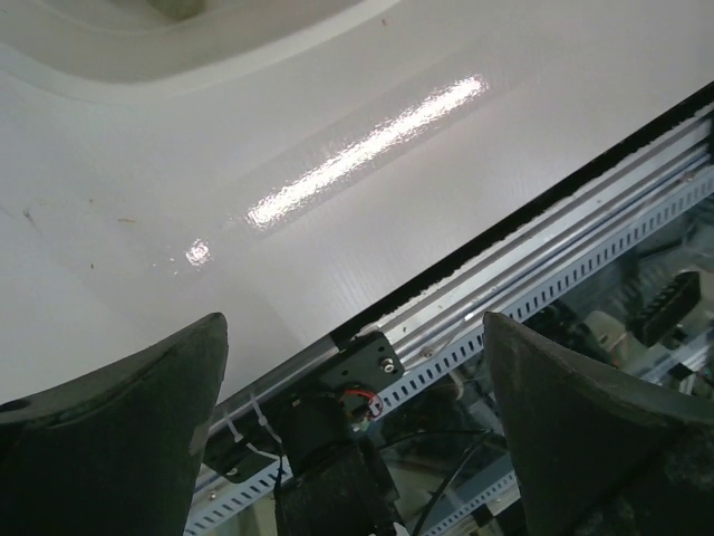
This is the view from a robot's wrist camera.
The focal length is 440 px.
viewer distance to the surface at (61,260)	26 cm
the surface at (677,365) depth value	75 cm
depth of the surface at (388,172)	32 cm
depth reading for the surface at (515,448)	12 cm
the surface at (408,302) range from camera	40 cm
